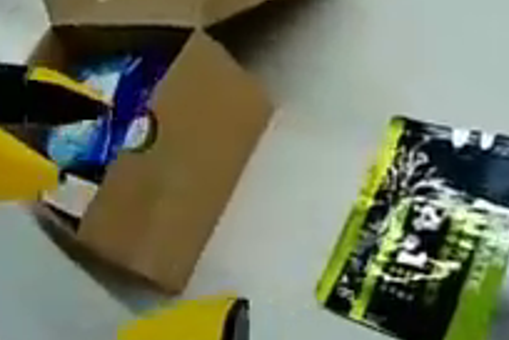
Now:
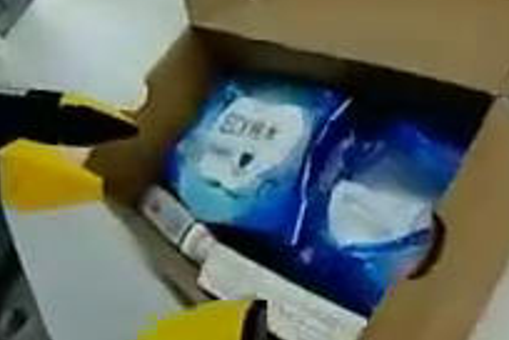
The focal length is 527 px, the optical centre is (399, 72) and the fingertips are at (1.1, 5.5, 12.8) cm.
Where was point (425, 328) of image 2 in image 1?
[158, 199]
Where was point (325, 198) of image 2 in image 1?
[123, 128]
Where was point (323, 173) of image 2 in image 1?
[120, 110]
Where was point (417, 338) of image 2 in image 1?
[153, 206]
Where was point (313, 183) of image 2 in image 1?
[113, 118]
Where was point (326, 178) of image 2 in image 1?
[123, 114]
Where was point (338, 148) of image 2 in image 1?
[133, 94]
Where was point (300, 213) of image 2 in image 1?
[106, 140]
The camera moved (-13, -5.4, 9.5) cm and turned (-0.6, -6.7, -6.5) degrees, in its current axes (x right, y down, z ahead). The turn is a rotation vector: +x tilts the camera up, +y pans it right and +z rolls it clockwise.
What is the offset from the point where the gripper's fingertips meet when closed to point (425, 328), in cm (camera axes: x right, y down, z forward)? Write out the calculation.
Match in image 1: (158, 199)
Lens distortion: too large to triangulate
Depth ~ 21.1 cm
Right of the camera ~ 1.1 cm
Down from the camera ~ 11.2 cm
Offset = (right, down, depth) - fingertips = (1.1, 11.2, 21.1) - (1.1, 5.5, 12.8) = (0.0, 5.7, 8.3) cm
If I closed now, would that point be between the fingertips? no
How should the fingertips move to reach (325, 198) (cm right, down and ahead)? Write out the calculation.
Match in image 1: (123, 128)
Lens distortion: too large to triangulate
Depth ~ 29.1 cm
Right of the camera ~ -4.2 cm
Down from the camera ~ 7.2 cm
Offset = (right, down, depth) - fingertips = (-4.2, 7.2, 29.1) - (1.1, 5.5, 12.8) = (-5.3, 1.7, 16.3) cm
If I closed now, would that point be between the fingertips? no
